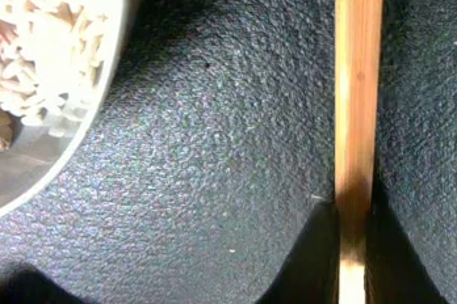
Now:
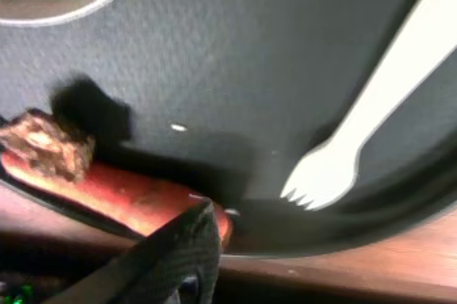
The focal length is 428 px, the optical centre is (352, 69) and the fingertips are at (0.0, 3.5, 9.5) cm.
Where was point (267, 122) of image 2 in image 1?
out of view
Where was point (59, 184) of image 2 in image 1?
out of view
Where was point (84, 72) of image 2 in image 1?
[26, 262]
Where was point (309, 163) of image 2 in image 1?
out of view
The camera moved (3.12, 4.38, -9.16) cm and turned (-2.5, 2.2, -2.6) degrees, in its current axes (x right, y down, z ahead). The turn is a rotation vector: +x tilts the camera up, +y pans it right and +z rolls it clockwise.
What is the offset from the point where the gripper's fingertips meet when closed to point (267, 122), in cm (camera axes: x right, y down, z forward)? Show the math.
Match in image 1: out of view, so can't triangulate
Depth ≈ 21.6 cm
Right of the camera = (x - centre x) * depth / focal length = (267 - 352) * 21.6 / 428 = -4.3 cm
Down from the camera = (y - centre y) * depth / focal length = (122 - 69) * 21.6 / 428 = 2.7 cm
Offset = (right, down, depth) - fingertips = (-4.3, 2.7, 21.6) - (0.0, 3.5, 9.5) = (-4.3, -0.8, 12.1) cm
Is that point where the fingertips would close? no
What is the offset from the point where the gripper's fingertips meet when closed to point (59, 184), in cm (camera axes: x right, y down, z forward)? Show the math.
Match in image 1: out of view, so can't triangulate
Depth ≈ 23.0 cm
Right of the camera ≈ -15.9 cm
Down from the camera ≈ 6.3 cm
Offset = (right, down, depth) - fingertips = (-15.9, 6.3, 23.0) - (0.0, 3.5, 9.5) = (-15.9, 2.8, 13.5) cm
Is that point where the fingertips would close? no
